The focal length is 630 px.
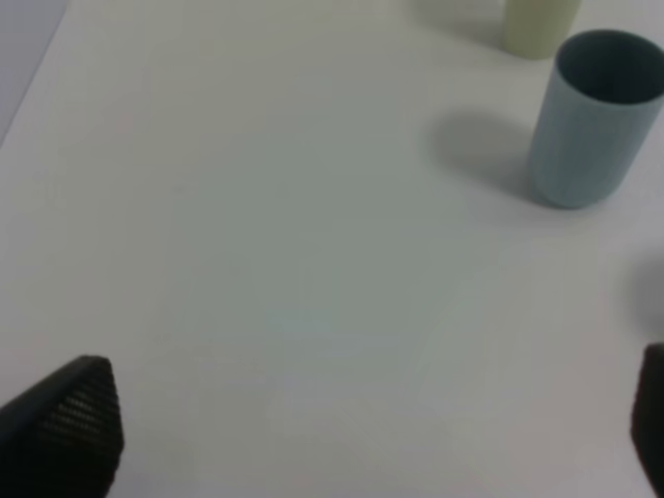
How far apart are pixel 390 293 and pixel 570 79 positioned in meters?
0.186

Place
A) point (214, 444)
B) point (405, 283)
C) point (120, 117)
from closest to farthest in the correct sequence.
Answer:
point (214, 444) < point (405, 283) < point (120, 117)

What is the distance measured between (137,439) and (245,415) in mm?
60

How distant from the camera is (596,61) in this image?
418 millimetres

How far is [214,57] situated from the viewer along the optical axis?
1.840 feet

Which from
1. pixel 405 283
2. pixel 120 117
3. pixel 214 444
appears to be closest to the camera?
pixel 214 444

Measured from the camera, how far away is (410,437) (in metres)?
0.347

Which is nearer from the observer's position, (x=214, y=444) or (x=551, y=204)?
(x=214, y=444)

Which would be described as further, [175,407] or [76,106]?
[76,106]

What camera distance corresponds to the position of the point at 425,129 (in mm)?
498

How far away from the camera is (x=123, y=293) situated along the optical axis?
41.6 centimetres

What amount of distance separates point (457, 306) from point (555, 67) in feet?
0.520

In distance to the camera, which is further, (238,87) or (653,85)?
(238,87)

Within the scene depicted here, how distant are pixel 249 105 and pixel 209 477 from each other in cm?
30.2

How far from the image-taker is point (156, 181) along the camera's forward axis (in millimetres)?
476

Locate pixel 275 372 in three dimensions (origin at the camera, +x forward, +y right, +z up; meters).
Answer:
(0.375, -0.033, -0.076)

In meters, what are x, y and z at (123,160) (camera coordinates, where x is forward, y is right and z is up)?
(0.490, -0.160, 0.066)

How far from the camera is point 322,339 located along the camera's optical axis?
1.273ft

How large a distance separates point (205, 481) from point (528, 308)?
0.709 feet

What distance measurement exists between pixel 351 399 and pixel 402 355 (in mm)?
42

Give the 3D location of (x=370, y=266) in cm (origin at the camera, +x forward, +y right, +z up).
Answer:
(42.1, 2.7, -1.4)

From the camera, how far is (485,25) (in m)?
0.574

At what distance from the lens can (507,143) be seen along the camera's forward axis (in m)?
0.486
